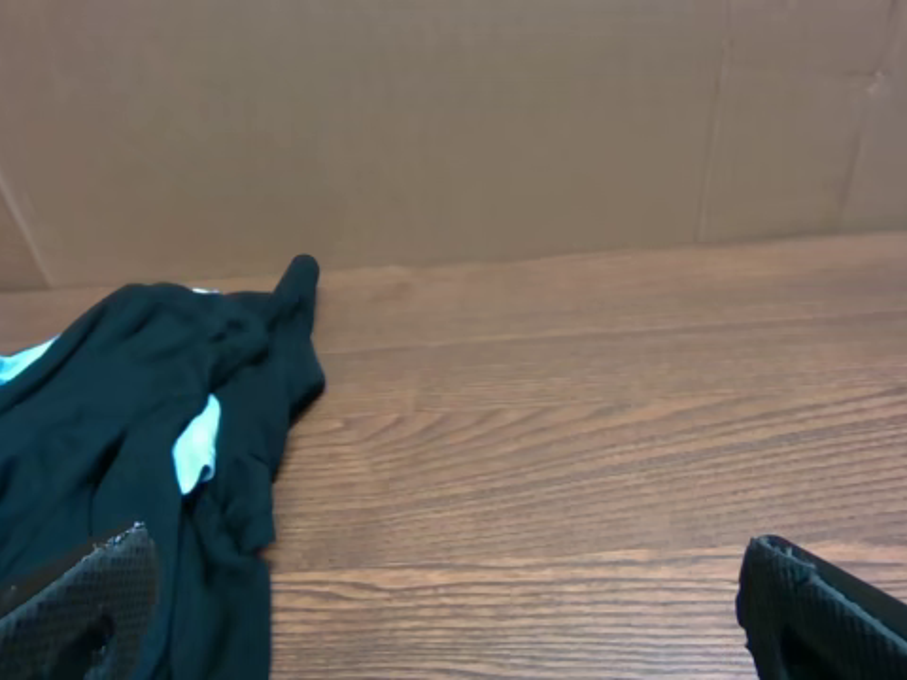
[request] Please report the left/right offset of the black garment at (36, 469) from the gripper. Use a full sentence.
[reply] Measured left/right from the fingertips, the black garment at (36, 469) sits 21.5 centimeters left.
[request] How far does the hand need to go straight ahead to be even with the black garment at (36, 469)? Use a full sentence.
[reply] Counting only the direction the gripper points, the black garment at (36, 469) is ahead of the jaw tips by 18.4 centimeters.
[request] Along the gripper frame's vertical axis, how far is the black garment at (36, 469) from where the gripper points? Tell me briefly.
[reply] It's 12.7 centimeters down.
